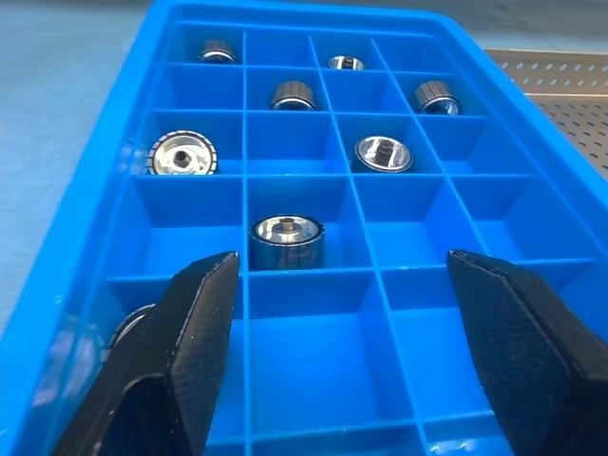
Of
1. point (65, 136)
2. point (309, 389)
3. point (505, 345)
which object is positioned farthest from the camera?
point (65, 136)

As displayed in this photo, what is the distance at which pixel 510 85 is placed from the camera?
23.3 cm

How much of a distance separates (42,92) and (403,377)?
320mm

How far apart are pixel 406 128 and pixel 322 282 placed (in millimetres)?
128

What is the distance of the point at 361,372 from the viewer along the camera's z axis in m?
0.154

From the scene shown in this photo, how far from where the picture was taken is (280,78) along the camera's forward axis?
0.836ft

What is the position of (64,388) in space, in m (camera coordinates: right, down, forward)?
(-0.067, 0.044, 0.101)

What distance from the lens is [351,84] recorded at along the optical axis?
0.265 m

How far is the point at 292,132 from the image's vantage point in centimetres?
22.6

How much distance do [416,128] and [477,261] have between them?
0.151m

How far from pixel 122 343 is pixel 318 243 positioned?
10.9cm

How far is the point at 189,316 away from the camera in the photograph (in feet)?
0.224

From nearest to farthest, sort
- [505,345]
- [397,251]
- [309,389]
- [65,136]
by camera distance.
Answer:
[505,345] → [309,389] → [397,251] → [65,136]

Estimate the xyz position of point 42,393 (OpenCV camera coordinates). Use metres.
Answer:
(-0.066, 0.041, 0.092)

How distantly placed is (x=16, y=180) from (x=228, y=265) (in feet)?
0.644

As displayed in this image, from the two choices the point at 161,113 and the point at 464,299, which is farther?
the point at 161,113

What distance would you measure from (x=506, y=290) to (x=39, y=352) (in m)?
0.113

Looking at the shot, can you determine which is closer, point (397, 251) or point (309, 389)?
point (309, 389)

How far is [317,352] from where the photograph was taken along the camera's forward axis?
158 millimetres

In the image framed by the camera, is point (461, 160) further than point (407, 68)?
No

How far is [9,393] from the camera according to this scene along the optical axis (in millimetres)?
87

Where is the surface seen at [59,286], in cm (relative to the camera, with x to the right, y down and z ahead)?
(-7.3, 1.7, 10.8)

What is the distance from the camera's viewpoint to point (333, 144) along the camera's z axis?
214mm
